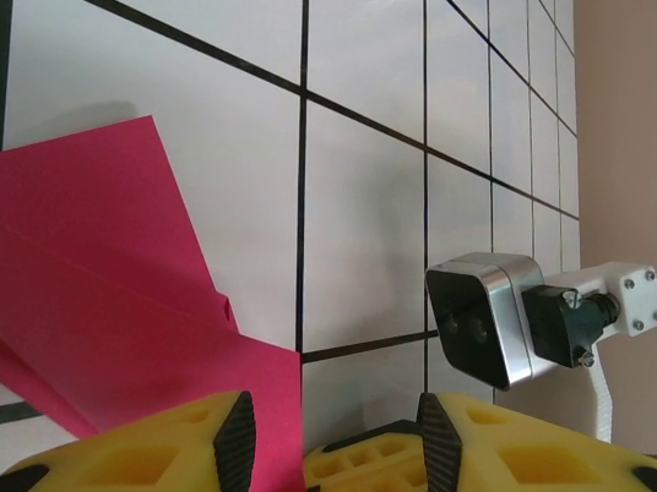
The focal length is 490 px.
What's the 3D distance point (407, 16) to point (26, 173)? A rough figure will do. Spell it out.
Eight inches

Is point (120, 413) further away from the camera than point (531, 60)?
No

How far is point (240, 309) from where the picture was taken? A rough figure will do. Spell it out.
Six inches

What is the distance between point (23, 78) and point (120, 413), measured point to point? A rough figure will do. Spell it out.
Three inches

Camera-wise, point (26, 173) or point (246, 384), which is closer?
Point (26, 173)

